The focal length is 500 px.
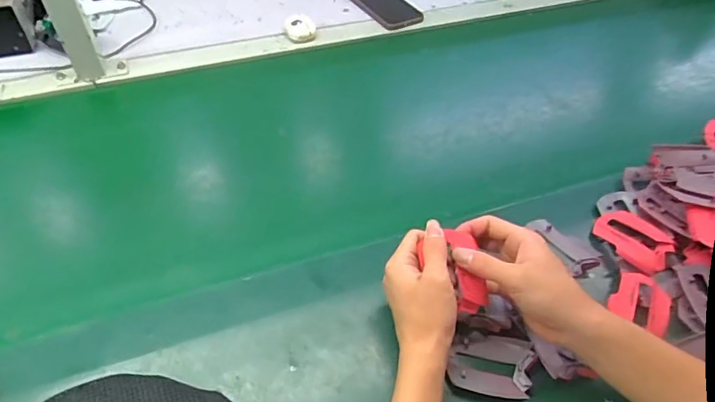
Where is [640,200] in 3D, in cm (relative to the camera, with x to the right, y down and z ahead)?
(32.4, -0.1, 57.8)

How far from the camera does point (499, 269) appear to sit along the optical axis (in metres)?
0.428

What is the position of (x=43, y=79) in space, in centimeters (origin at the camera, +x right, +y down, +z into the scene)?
(-44.7, -17.3, 71.9)

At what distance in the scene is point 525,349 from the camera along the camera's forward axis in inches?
18.53

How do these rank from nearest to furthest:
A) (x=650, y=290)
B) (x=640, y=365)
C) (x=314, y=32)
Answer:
(x=640, y=365) < (x=650, y=290) < (x=314, y=32)

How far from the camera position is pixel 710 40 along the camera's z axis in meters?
1.035

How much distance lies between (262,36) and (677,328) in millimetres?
692

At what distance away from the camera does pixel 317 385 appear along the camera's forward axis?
0.454 metres

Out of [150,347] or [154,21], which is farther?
[154,21]

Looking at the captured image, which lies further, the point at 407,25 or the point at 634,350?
the point at 407,25

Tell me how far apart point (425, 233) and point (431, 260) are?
28 millimetres

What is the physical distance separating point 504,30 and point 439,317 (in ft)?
2.058

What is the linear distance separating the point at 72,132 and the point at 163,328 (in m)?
0.401

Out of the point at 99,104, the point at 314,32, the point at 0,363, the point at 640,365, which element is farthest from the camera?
the point at 314,32

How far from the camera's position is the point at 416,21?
848mm

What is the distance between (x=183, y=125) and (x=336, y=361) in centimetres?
47.0

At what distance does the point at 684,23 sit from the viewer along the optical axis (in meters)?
0.991

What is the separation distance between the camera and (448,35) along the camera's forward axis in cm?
84.7

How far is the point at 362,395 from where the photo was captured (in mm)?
452

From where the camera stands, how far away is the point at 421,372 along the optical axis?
0.396 metres

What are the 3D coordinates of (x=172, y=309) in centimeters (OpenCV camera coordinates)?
(-17.7, 10.4, 48.4)

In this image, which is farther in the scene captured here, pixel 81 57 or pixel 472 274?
pixel 81 57

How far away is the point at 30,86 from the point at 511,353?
71.7 centimetres
